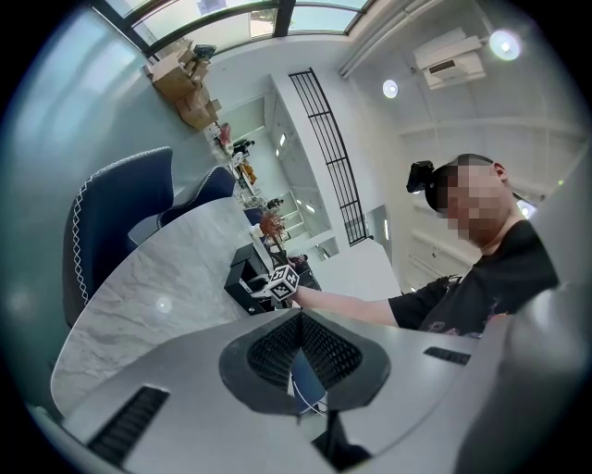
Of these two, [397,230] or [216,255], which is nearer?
[216,255]

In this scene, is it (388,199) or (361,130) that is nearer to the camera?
(361,130)

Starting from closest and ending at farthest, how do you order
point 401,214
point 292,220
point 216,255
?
point 216,255 → point 401,214 → point 292,220

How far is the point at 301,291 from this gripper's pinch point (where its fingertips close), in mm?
363

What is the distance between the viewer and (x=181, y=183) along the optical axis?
1421 mm

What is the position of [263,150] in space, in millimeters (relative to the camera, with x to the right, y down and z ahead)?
(-1549, -3899, 5511)

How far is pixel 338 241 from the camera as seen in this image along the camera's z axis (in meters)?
4.744

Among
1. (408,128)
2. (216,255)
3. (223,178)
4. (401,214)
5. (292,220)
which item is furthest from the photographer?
(292,220)

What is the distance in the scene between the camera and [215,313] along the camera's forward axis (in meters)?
0.294

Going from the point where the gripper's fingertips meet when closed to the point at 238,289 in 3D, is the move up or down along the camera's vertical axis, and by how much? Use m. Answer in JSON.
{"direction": "down", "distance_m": 0.098}

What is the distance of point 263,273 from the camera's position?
0.588 meters

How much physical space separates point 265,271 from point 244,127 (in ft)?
20.893

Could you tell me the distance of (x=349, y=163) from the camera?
151.26 inches

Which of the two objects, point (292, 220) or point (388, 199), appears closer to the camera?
point (388, 199)

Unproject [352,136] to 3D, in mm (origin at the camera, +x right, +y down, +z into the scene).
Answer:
(1664, -3113, 3565)

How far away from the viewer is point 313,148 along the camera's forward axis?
3582mm

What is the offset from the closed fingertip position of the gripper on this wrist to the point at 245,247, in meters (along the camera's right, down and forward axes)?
(-0.232, -0.015, 0.464)

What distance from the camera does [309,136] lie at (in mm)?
3435

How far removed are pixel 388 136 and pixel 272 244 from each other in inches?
203.00

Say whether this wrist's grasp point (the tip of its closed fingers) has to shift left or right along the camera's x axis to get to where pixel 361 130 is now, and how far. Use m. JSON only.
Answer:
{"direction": "right", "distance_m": 1.948}

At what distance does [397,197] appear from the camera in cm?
451.3

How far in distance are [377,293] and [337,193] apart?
306.1 cm

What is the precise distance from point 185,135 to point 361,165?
4.646m

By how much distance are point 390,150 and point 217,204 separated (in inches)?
219.86

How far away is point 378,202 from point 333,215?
1843mm

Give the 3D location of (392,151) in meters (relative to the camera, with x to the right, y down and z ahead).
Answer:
(3.252, -3.010, 3.837)

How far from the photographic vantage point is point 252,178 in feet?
19.302
